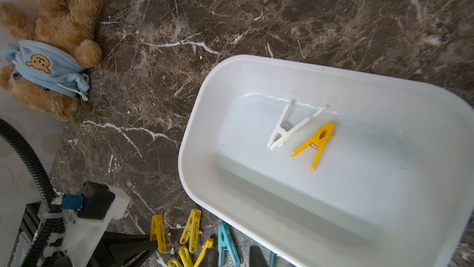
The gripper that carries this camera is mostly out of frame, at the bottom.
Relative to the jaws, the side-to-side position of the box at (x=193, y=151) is 2 inches left.
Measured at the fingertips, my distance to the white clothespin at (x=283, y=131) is 6 inches.
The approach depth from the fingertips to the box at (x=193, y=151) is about 6 inches.
